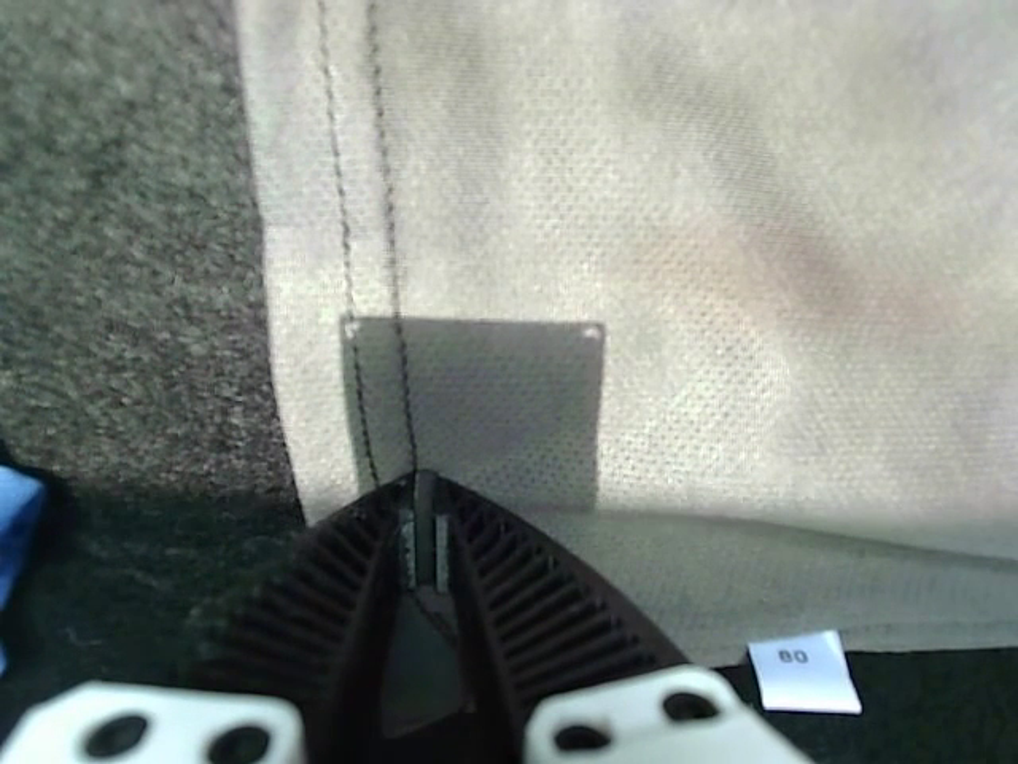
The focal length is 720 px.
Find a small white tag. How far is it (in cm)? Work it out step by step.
Pixel: (800, 669)
Opposite edges: (758, 686), (849, 671)
Span in pixels = sqrt((849 - 758)^2 + (686 - 671)^2) = 92 px
Actual span: about 1.9 cm
Distance = focal length * actual span / span in pixels = 720 * 1.9 / 92 = 14.9 cm
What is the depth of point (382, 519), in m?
0.11
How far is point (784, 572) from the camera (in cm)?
13.6
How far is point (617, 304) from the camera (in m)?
0.12
